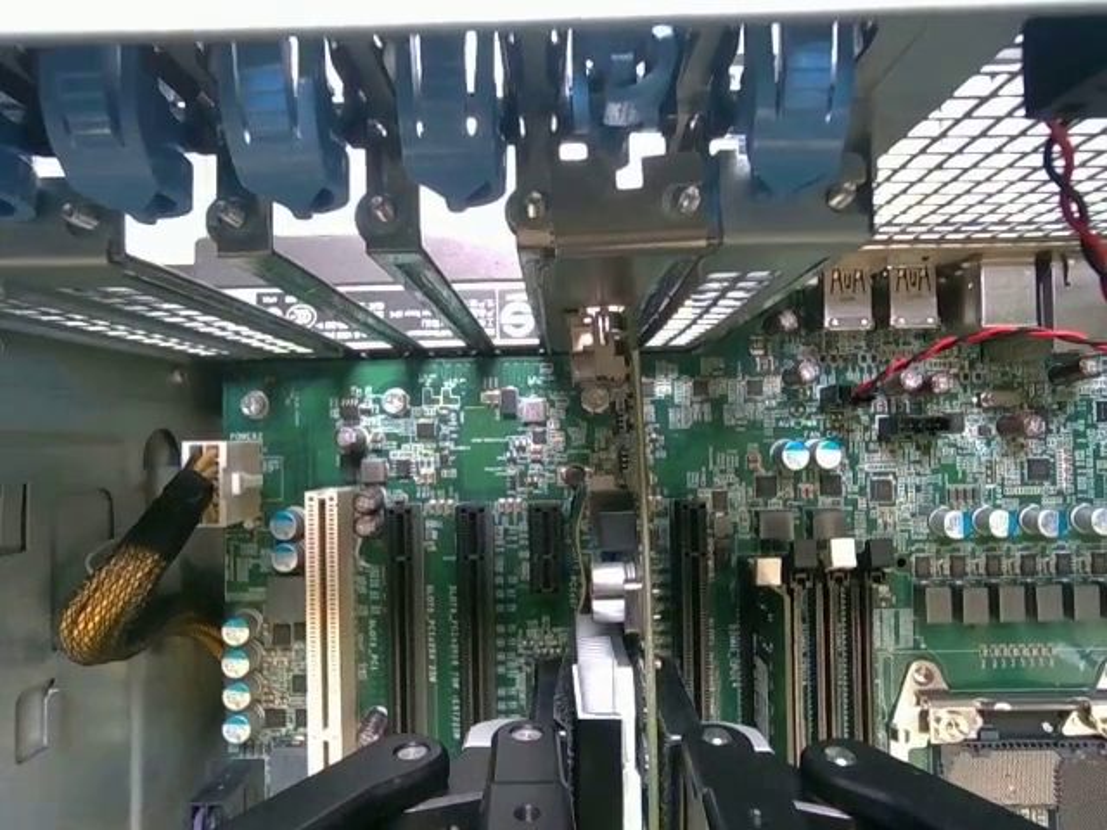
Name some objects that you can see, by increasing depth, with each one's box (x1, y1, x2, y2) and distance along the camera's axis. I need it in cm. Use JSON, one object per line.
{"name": "red wire", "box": [1046, 119, 1107, 301], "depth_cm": 8.0}
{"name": "red wire", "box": [851, 325, 1107, 403], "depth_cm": 17.9}
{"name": "white power connector", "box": [182, 441, 263, 527], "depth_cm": 18.1}
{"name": "white PCI slot", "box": [304, 488, 358, 775], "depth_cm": 18.6}
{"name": "black expansion slot", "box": [455, 503, 496, 738], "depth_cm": 18.8}
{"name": "blue silver capacitor", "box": [1019, 505, 1060, 540], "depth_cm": 18.9}
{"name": "black expansion slot", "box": [669, 500, 713, 718], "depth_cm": 19.0}
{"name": "blue silver capacitor", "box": [221, 704, 265, 745], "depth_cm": 19.0}
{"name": "black expansion slot", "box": [848, 574, 875, 742], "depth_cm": 19.0}
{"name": "black expansion slot", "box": [528, 501, 566, 595], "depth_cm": 19.0}
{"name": "blue silver capacitor", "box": [806, 437, 844, 472], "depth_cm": 19.0}
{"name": "black expansion slot", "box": [384, 505, 429, 733], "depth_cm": 19.0}
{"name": "blue silver capacitor", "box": [221, 673, 261, 712], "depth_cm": 19.1}
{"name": "blue silver capacitor", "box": [770, 439, 811, 472], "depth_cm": 19.1}
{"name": "blue silver capacitor", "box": [220, 609, 261, 647], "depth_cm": 19.1}
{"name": "blue silver capacitor", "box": [270, 541, 304, 574], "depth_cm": 19.2}
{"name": "blue silver capacitor", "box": [268, 507, 304, 541], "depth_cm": 19.2}
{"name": "black expansion slot", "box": [782, 576, 818, 764], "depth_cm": 19.4}
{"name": "green computer motherboard", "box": [225, 332, 1107, 830], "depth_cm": 19.8}

